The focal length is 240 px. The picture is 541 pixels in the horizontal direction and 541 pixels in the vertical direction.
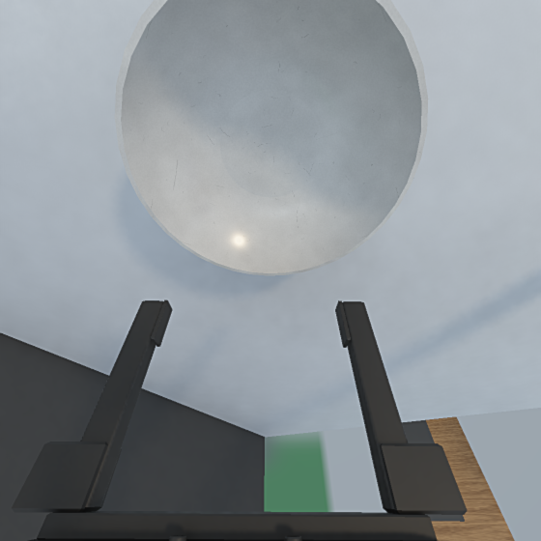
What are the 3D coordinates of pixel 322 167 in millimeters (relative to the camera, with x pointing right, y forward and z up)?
(41, 192, 81)

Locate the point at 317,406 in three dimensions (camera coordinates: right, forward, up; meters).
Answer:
(0.128, 0.666, -0.371)

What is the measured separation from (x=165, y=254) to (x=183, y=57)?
7.05 inches

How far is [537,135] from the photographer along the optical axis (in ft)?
0.592

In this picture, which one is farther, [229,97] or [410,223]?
[410,223]

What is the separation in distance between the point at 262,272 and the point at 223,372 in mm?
361

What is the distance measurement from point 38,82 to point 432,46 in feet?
0.810

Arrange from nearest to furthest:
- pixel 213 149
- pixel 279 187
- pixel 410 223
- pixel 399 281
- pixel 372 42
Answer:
pixel 372 42 → pixel 213 149 → pixel 279 187 → pixel 410 223 → pixel 399 281

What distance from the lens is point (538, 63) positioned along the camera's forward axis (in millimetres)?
151

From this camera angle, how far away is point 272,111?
0.165 m

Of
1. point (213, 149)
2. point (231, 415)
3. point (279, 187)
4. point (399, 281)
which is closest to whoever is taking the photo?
point (213, 149)

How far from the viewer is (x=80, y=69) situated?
15.2cm

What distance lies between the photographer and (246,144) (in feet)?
0.592

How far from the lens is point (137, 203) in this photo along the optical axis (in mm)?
220

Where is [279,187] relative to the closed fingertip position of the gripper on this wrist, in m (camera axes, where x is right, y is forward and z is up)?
(0.018, 0.062, 0.090)

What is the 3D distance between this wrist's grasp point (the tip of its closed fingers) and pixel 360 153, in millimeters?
130

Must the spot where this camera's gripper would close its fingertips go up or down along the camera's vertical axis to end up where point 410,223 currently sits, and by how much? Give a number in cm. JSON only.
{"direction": "up", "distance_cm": 6.6}

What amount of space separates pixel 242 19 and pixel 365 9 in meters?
0.058

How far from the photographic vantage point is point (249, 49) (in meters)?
0.136

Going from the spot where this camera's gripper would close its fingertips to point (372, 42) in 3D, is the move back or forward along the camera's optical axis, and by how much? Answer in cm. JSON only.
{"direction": "back", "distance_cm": 2.6}

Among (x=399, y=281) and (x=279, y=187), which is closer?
(x=279, y=187)

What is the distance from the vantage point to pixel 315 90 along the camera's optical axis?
156mm

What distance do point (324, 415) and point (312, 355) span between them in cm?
41.7

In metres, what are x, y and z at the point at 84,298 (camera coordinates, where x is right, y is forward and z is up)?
(-0.244, 0.320, -0.037)

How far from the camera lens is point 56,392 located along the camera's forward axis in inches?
16.84

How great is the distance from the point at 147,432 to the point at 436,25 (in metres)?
0.751

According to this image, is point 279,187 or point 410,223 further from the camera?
point 410,223
